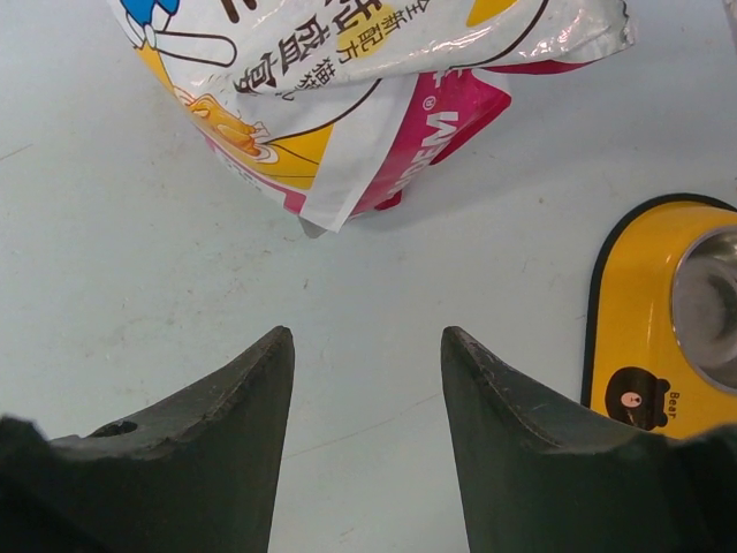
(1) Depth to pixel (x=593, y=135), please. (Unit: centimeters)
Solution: 44.3
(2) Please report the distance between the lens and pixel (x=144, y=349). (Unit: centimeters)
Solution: 35.0
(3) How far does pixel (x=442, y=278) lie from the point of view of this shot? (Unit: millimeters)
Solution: 401
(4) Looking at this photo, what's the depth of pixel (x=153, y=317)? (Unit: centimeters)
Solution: 35.4
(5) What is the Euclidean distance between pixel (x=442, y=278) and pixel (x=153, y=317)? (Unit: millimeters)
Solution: 220
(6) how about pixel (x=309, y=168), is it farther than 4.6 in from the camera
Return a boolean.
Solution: True
